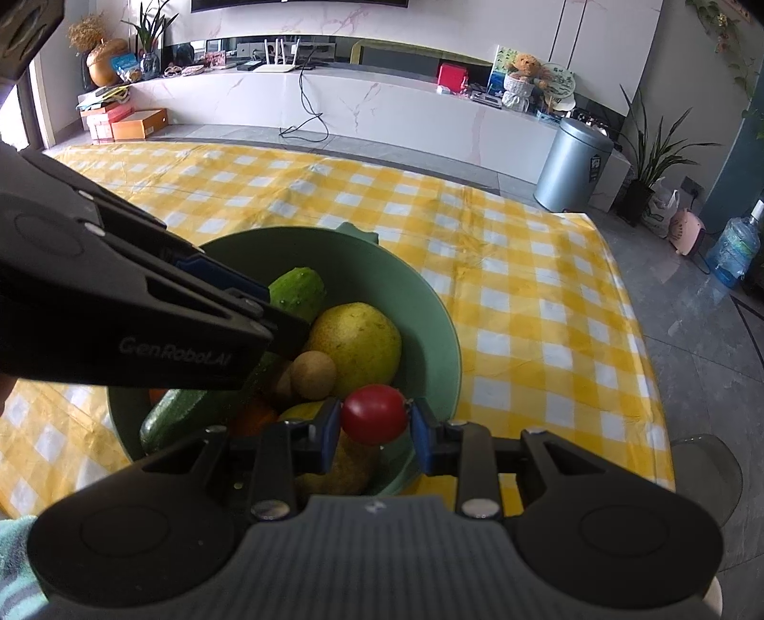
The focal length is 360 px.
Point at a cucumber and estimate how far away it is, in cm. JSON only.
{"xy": [184, 412], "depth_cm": 12.8}
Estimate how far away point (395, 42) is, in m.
1.37
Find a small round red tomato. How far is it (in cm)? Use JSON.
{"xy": [375, 418], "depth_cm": 13.3}
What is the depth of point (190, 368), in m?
0.07
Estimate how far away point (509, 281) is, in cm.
35.3
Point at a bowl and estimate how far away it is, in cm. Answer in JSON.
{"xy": [356, 270], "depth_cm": 24.8}
